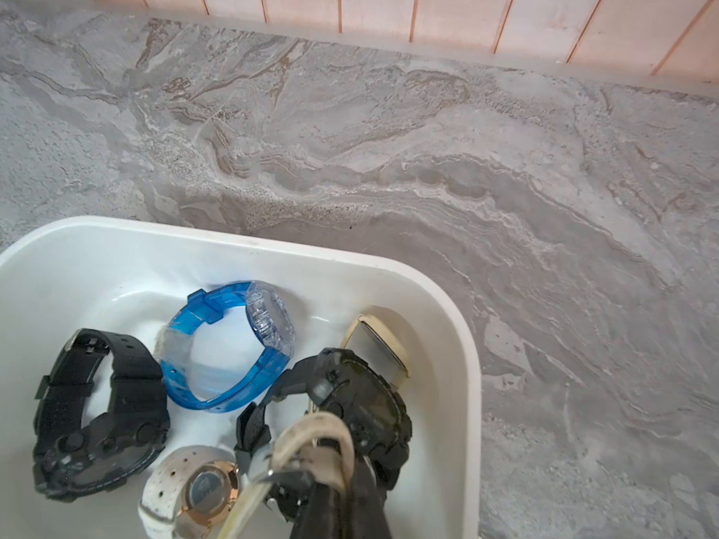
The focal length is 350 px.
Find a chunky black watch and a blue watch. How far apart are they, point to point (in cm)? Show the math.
Chunky black watch: at (85, 459), depth: about 15.5 cm
Blue watch: at (252, 294), depth: about 19.2 cm
Difference in the image plane: about 9.4 cm
Depth difference = 19.2 - 15.5 = 3.7 cm
Total distance = sqrt(difference in the image plane^2 + depth difference^2) = sqrt(9.4^2 + 3.7^2) = 10.1 cm
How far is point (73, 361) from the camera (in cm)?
19.3
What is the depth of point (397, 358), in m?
0.185
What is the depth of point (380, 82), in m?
0.290
